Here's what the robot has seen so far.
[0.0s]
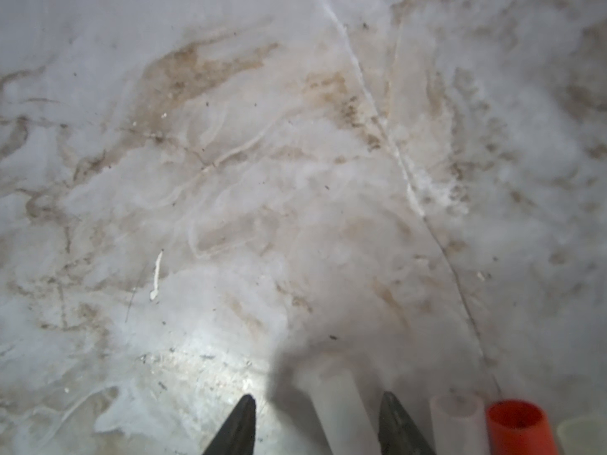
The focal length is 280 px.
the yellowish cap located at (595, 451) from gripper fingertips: 8.4 cm
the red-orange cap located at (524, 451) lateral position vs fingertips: 5.6 cm to the right
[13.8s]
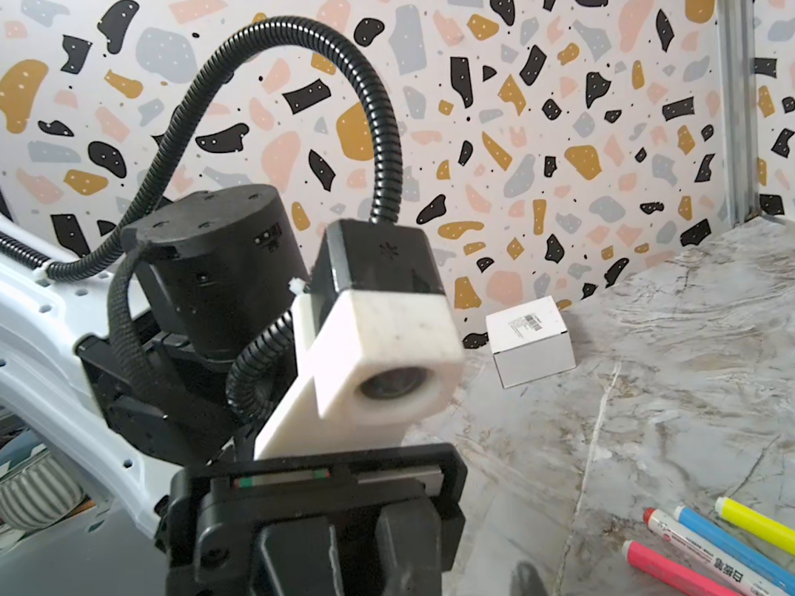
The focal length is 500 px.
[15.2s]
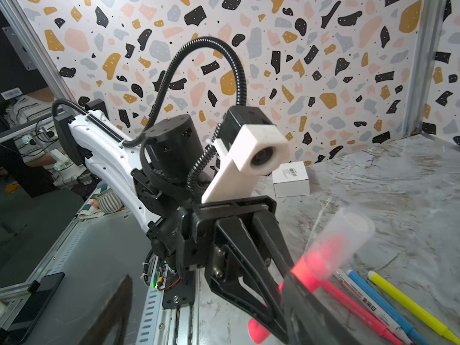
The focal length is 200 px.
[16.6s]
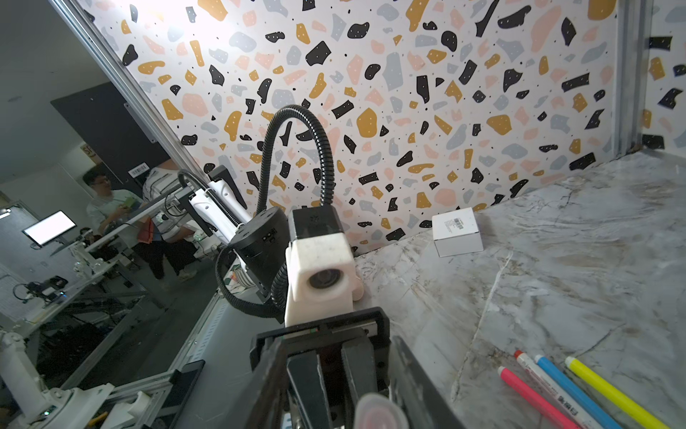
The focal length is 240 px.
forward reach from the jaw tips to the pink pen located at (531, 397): 11.2 cm
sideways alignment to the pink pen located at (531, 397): 24.0 cm to the right
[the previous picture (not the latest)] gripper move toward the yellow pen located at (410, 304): 30.5 cm to the right / 21.9 cm down / 12.7 cm forward
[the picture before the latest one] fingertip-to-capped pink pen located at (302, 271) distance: 5.5 cm
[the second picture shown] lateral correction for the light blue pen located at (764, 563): 20.3 cm to the right
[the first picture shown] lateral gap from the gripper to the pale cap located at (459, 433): 4.2 cm to the right
